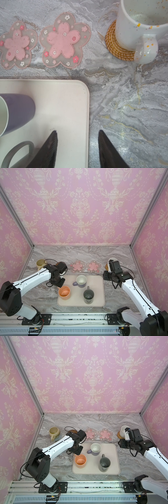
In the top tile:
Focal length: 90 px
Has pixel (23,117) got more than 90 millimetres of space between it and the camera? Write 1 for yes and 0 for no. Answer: 1
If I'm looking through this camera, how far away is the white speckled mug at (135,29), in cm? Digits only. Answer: 14.2
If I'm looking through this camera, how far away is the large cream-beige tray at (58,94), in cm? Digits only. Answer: 25.0
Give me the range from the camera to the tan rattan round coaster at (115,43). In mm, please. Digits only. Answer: 231
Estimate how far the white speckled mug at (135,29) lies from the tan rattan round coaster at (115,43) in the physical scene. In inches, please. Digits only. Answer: 3.6
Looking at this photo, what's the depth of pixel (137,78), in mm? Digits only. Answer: 223
